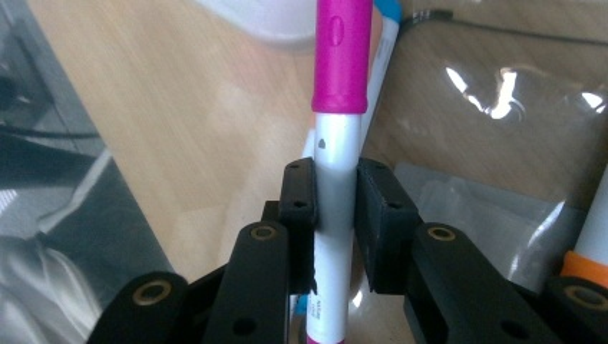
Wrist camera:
Input: How far off is the pink-capped marker at pixel <339, 129> from whoever took this picture? Give it in centimetres.
Output: approx. 9.3 cm
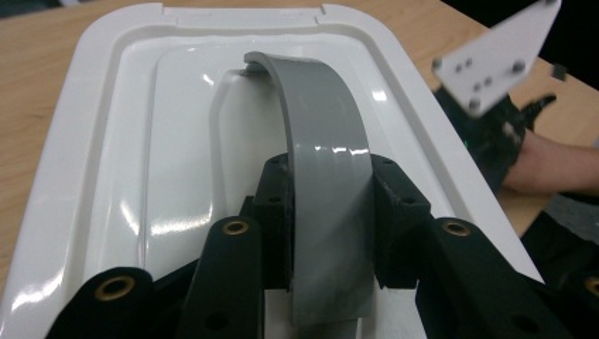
Input: How far off is the grey handle at pixel <325, 163> from whoever took this picture? Give it in centimetres.
Output: approx. 8.5 cm
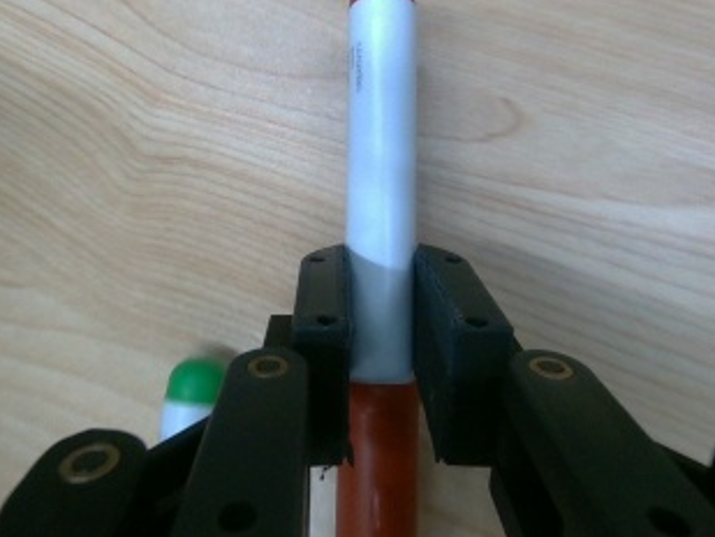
Input: How far off is the green-tipped marker at pixel <193, 380> from whoever took this picture? Give it in centimetres.
Output: approx. 11.5 cm
